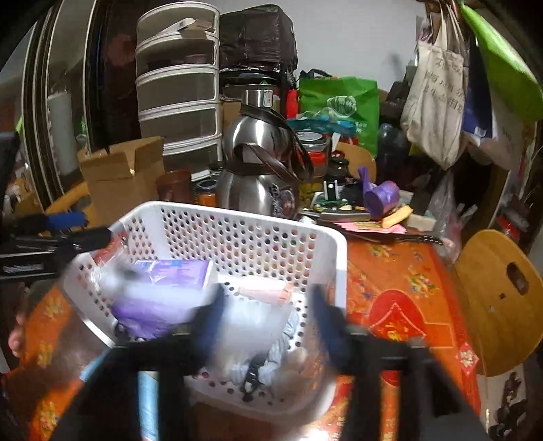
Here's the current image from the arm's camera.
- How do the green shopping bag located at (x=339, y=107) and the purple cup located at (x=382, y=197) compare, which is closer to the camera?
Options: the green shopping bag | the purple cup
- the purple cup
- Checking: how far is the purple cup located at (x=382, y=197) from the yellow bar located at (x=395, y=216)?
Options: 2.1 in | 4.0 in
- 2.1 in
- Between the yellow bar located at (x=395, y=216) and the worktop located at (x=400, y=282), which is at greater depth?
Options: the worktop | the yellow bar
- the yellow bar
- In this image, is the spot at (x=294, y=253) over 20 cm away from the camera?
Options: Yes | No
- Yes
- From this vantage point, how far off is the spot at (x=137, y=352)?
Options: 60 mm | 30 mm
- 60 mm
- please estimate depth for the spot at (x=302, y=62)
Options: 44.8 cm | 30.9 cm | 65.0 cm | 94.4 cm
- 94.4 cm
